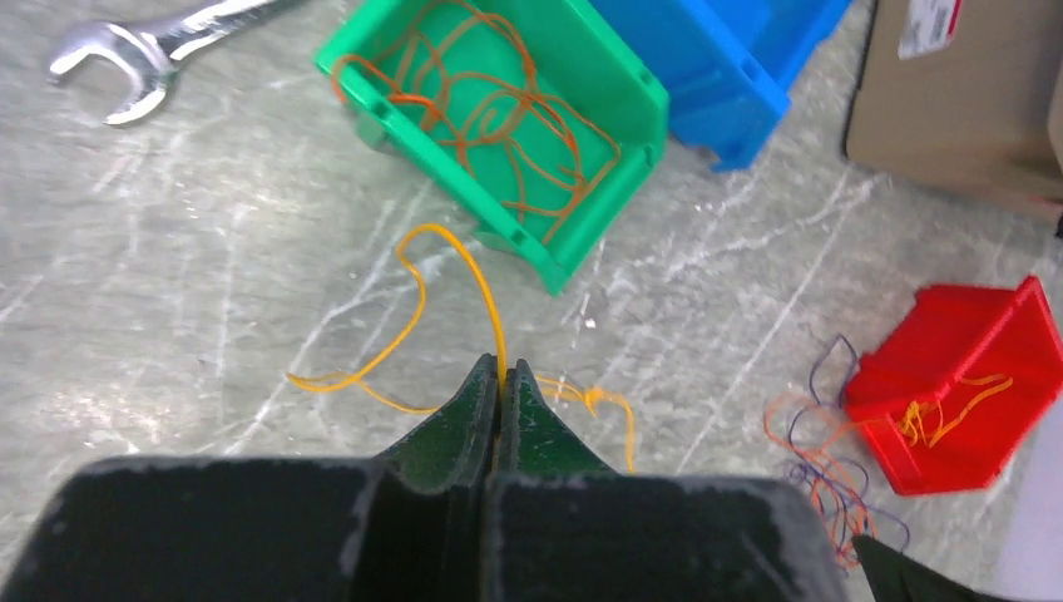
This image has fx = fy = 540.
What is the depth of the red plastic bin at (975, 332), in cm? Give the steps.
Physical span ≈ 19.5 cm
Edges: (884, 469), (1041, 287)
Span in pixels = √((1041 - 884)² + (469 - 287)²) = 240 px
Distance from the camera = focal length × physical span / span in pixels = 540 × 19.5 / 240 = 43.9 cm
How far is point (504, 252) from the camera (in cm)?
35.8
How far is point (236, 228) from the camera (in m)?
0.301
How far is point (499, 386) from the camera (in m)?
0.119
